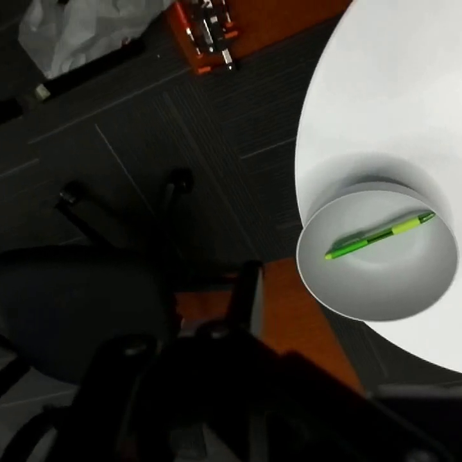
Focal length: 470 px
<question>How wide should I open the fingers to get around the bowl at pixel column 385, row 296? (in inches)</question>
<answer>Approx. 7 inches.</answer>
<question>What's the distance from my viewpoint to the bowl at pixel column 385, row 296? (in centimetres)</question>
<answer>Approx. 54 centimetres.</answer>
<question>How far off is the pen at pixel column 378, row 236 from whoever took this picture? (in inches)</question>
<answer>Approx. 21 inches.</answer>
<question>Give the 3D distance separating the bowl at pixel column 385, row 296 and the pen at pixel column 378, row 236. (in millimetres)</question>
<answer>Approx. 72 millimetres.</answer>
